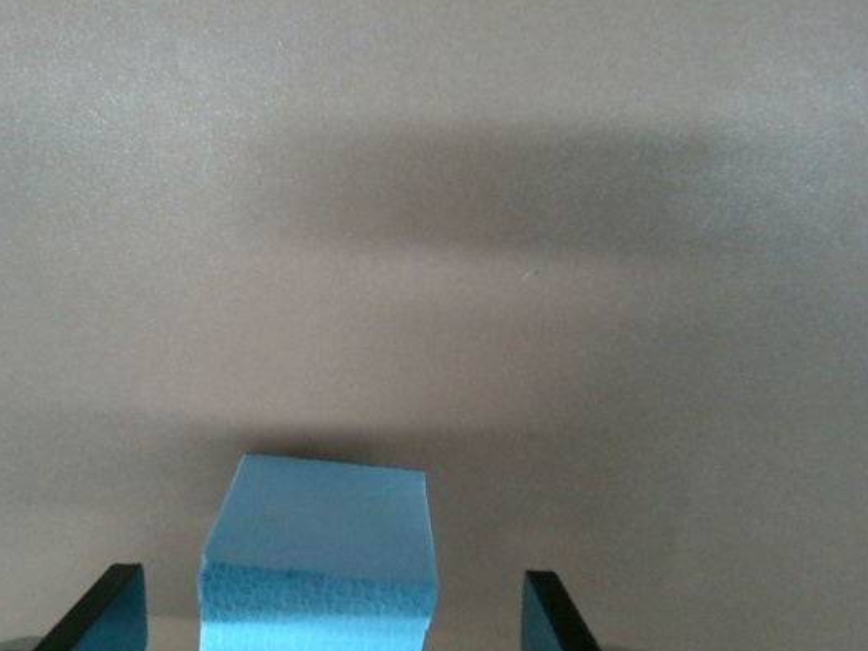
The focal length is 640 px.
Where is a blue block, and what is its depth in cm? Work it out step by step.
Location: (320, 588)
Endpoints: (201, 600), (429, 616)
Span in pixels = sqrt((429 - 201)^2 + (616 - 600)^2) = 229 px
Physical span: about 5.3 cm
Depth = focal length * physical span / span in pixels = 640 * 5.3 / 229 = 14.8 cm
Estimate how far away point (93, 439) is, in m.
0.205
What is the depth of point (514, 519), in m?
0.214
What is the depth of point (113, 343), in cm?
19.5
